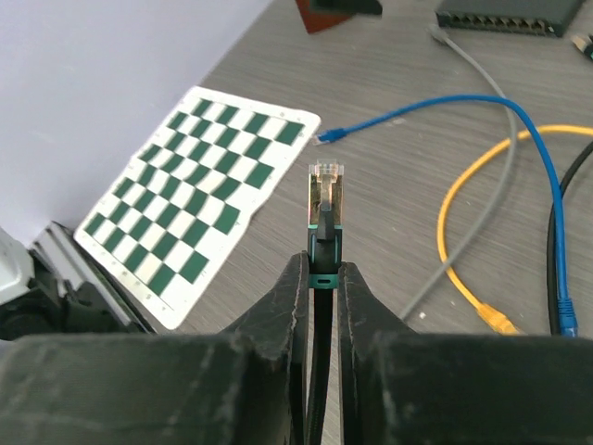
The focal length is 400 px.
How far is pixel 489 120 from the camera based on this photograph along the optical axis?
0.412 metres

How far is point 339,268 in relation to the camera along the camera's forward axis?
132 millimetres

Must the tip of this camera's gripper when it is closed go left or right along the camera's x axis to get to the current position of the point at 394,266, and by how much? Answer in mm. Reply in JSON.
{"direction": "right", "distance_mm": 86}

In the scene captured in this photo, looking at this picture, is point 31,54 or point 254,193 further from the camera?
point 31,54

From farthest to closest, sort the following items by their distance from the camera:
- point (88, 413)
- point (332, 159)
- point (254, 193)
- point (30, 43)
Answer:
1. point (30, 43)
2. point (254, 193)
3. point (332, 159)
4. point (88, 413)

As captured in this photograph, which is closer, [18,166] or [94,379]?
[94,379]

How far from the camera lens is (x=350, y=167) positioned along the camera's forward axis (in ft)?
1.567

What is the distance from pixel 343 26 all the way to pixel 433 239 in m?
0.414

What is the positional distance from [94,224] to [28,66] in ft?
0.845

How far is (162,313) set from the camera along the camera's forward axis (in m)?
0.512

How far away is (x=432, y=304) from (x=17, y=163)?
0.688m

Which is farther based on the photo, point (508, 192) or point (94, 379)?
point (508, 192)

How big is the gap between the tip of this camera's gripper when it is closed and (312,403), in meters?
0.047

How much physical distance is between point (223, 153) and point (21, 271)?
293 mm

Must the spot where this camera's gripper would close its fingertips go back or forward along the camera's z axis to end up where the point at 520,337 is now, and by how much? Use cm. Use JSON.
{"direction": "back", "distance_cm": 11.6}

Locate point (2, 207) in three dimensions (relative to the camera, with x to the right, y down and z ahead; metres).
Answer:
(-0.482, -0.025, 0.703)

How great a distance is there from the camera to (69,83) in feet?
2.262

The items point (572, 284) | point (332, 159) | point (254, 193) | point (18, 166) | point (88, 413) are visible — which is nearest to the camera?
point (88, 413)

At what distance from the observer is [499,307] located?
0.321m

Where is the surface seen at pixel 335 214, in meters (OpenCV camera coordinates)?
(0.014, -0.003, 0.135)

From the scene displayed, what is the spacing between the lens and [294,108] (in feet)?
1.917

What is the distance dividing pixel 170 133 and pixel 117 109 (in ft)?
0.405

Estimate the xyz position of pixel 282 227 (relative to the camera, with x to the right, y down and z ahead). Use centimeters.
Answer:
(-1.6, 0.6, 48.5)

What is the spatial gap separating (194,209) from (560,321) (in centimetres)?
46.2

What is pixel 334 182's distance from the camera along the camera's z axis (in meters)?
0.135

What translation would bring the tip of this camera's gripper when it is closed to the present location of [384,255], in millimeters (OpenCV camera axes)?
(79, 16, 249)

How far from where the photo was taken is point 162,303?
52.0 cm
